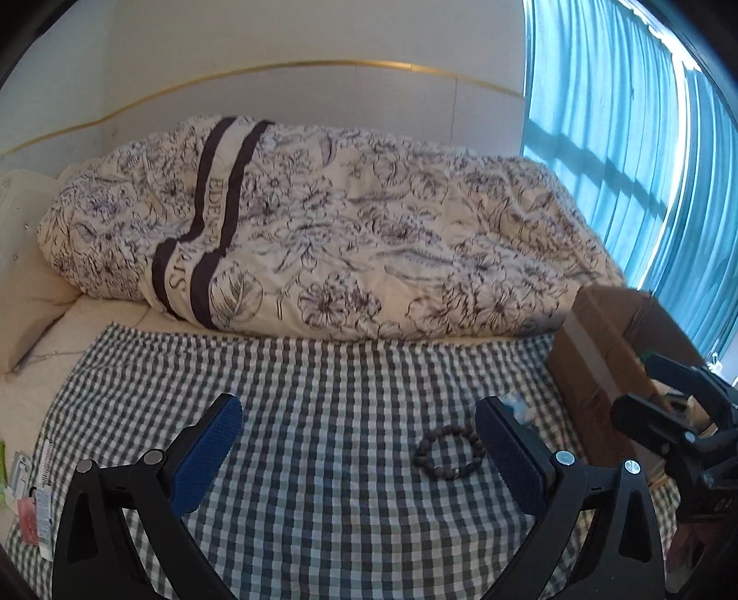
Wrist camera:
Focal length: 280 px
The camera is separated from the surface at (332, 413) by 33 cm.
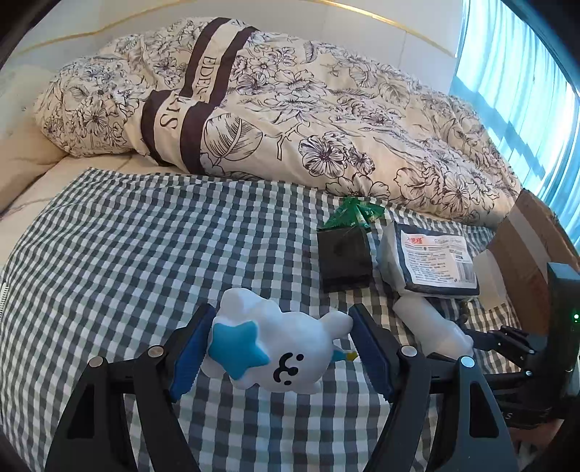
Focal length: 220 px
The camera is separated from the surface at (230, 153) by 29 cm.
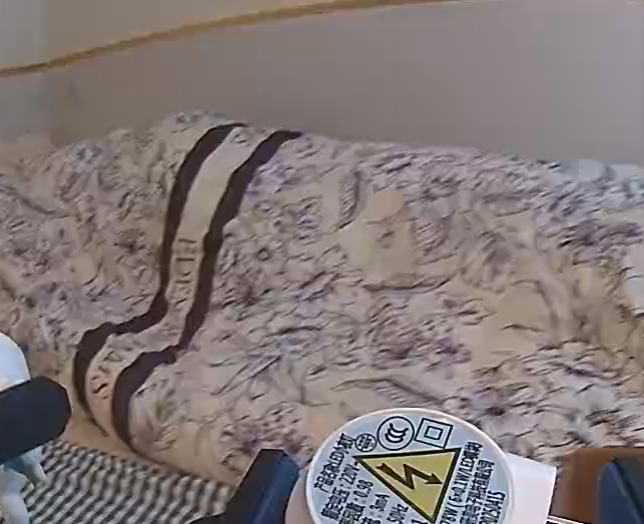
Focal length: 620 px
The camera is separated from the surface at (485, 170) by 90 cm.
